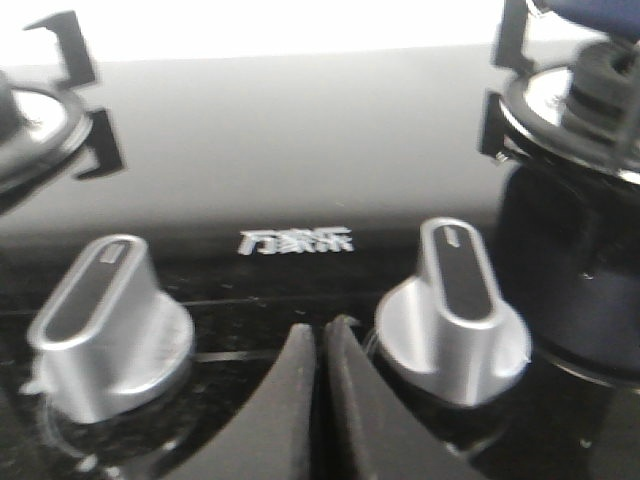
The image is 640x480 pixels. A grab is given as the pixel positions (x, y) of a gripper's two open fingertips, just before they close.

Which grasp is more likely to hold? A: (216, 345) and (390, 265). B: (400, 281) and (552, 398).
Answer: B

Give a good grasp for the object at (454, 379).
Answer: [[343, 326], [562, 368]]

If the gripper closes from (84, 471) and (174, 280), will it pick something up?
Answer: Yes

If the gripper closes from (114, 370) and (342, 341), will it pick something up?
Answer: No

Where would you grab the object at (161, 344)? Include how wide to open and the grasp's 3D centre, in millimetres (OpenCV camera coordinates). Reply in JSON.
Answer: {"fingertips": [[12, 425], [215, 309]], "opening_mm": 66, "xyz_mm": [-61, 44, 156]}

